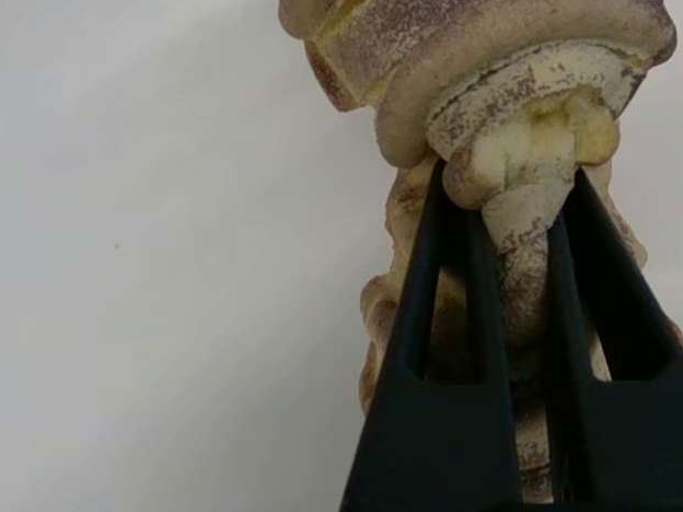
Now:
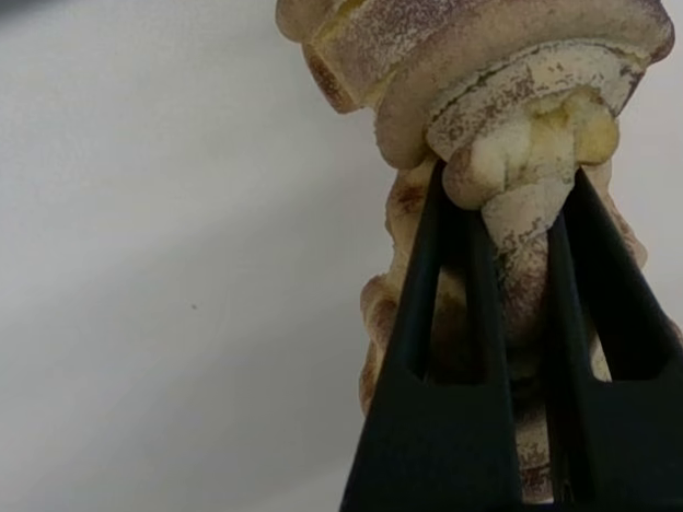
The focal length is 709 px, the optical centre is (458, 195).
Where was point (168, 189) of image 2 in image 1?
[78, 143]
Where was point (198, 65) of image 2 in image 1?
[85, 25]
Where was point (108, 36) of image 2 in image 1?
[1, 14]
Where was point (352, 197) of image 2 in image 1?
[248, 122]
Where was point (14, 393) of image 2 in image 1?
out of view
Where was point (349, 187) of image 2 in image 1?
[244, 113]
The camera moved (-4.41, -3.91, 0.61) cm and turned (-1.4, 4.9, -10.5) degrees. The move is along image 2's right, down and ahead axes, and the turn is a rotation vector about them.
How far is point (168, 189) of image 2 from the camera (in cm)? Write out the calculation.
In image 1: (78, 143)
Lens distortion: small
With the camera's turn undone = (78, 143) rotated by (1.4, -4.9, 10.5) degrees = (14, 45)
Disparity in x = 14 − 168 = -154 px
Pixels from centre = 14 − 458 = -444 px
Depth = (focal length × move right − pixels from centre × move ahead) / disparity = (709 × (-4.41) − (-444) × 0.61) / (-154) = (-3126.69 − (-270.84)) / (-154) = -2855.85 / (-154) = 18.5 cm
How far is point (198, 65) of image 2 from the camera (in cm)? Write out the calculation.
In image 1: (85, 25)
Lens distortion: small
With the camera's turn undone = (85, 25) rotated by (1.4, -4.9, 10.5) degrees = (43, -77)
Disparity in x = 43 − 198 = -155 px
Pixels from centre = 43 − 458 = -415 px
Depth = (focal length × move right − pixels from centre × move ahead) / disparity = (709 × (-4.41) − (-415) × 0.61) / (-155) = (-3126.69 − (-253.15)) / (-155) = -2873.54 / (-155) = 18.5 cm
